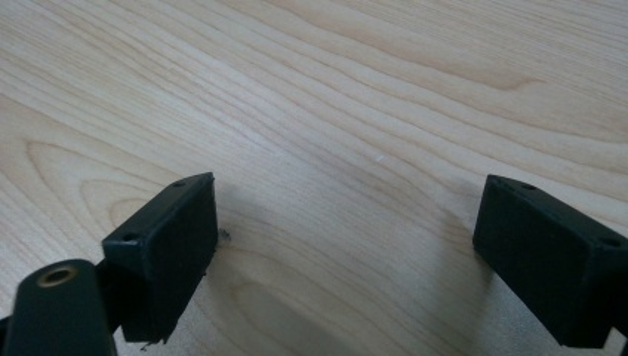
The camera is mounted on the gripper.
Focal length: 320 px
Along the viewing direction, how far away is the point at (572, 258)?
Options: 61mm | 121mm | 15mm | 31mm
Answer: 61mm
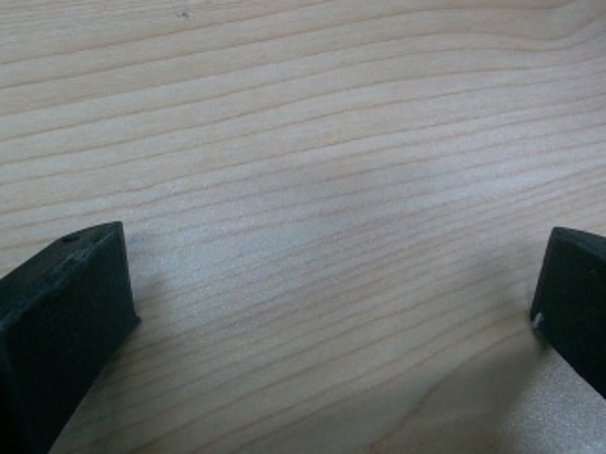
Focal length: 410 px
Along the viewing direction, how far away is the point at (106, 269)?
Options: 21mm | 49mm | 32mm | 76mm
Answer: 76mm
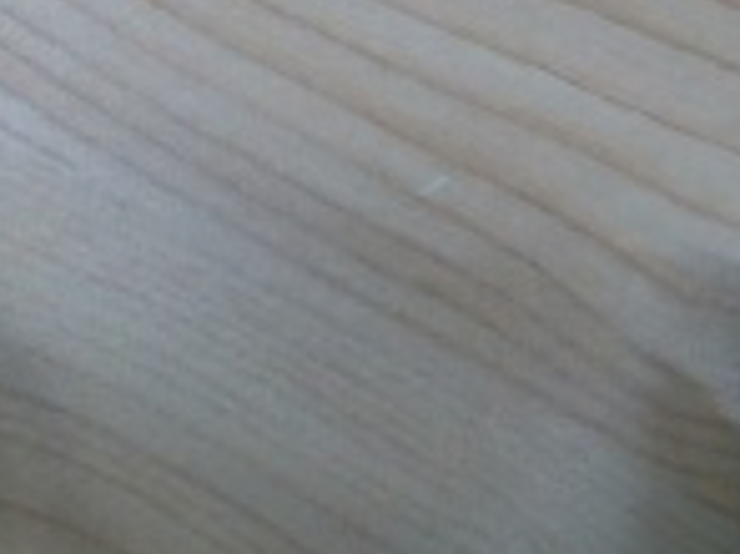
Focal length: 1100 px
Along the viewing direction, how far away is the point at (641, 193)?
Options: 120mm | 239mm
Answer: 120mm
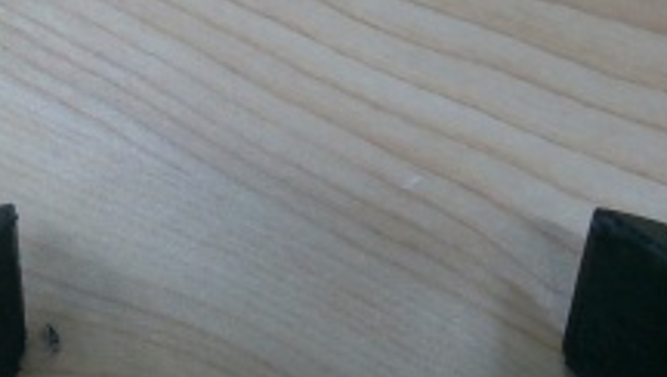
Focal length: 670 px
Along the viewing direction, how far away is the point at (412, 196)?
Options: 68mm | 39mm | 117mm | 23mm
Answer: 117mm
